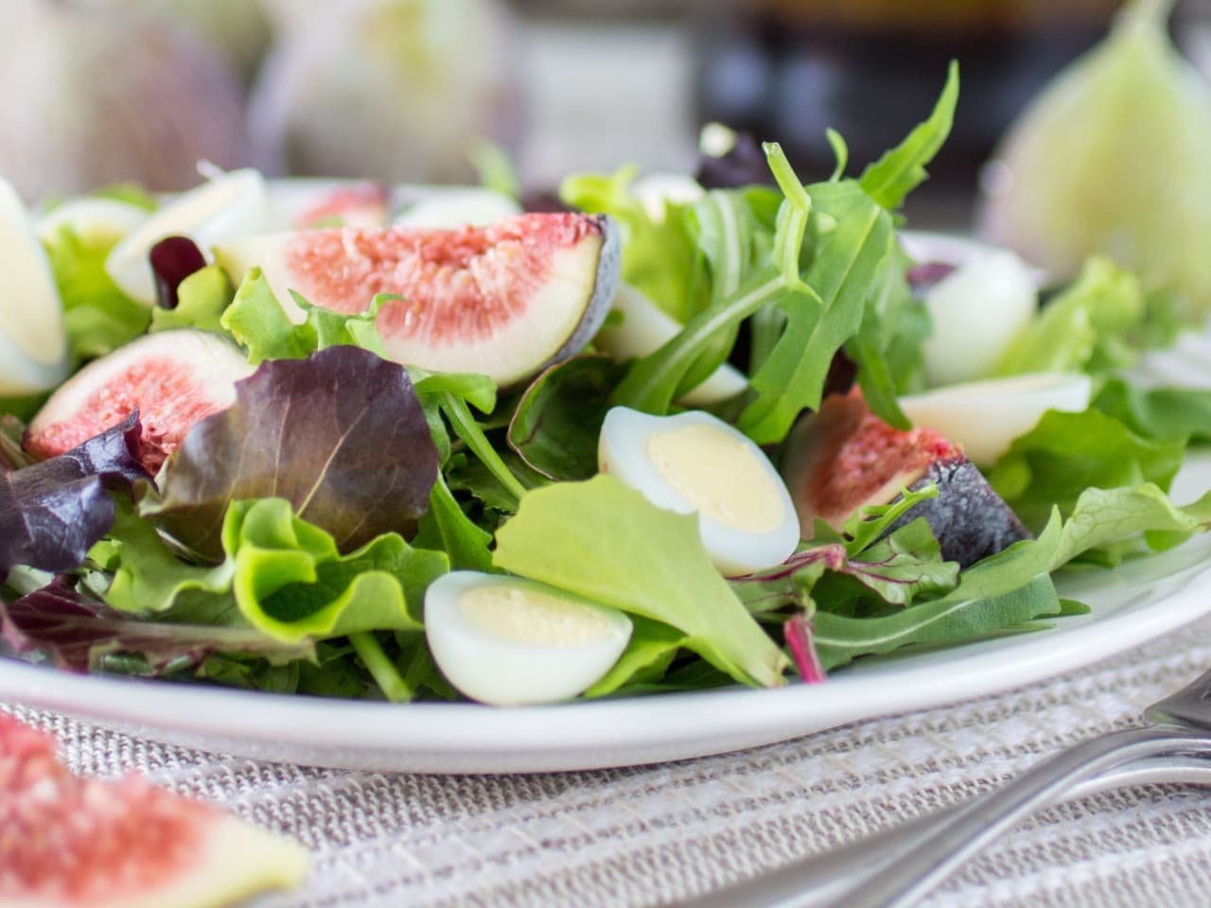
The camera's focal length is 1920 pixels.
the sliced fig located at <453, 286> width (cm): 2.0
est. length of the sliced fig located at <453, 286> (cm): 5.6
line length the egg white located at <517, 657> to the sliced fig located at <453, 286> (cm): 7.6
true distance the purple lettuce leaf located at <307, 453> to the green lettuce leaf located at <272, 576> (cm): 2.0
the purple lettuce leaf located at <307, 453> depth value (cm): 23.6
